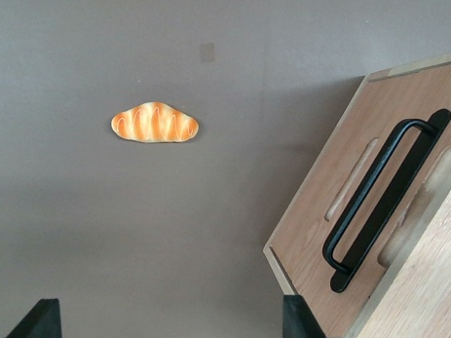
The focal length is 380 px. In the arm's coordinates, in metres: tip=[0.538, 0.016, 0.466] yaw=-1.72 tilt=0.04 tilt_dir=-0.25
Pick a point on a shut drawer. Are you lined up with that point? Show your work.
Shut drawer: at (350, 208)
Going straight down, the gripper lands at: (187, 160)
Offset right in the picture ≈ 0.174 m
Offset up in the picture ≈ -0.026 m
Picture right, in the arm's axes = (cos(yaw), sin(yaw)) = (cos(-1.72), sin(-1.72)) = (-0.149, -0.989)
Picture up, in the arm's axes = (-sin(yaw), cos(yaw)) = (0.989, -0.149)
Move = offset right × picture right + offset up × picture up = 0.174 × (-0.149, -0.989) + (-0.026) × (0.989, -0.149) = (-0.052, -0.168) m
Goal = tip + move = (0.538, 0.016) + (-0.052, -0.168) = (0.486, -0.152) m
Distance to move = √((-0.052)² + (-0.168)²) = 0.176 m
Lined up (within 0.02 m)? 0.176 ≥ 0.02, so no
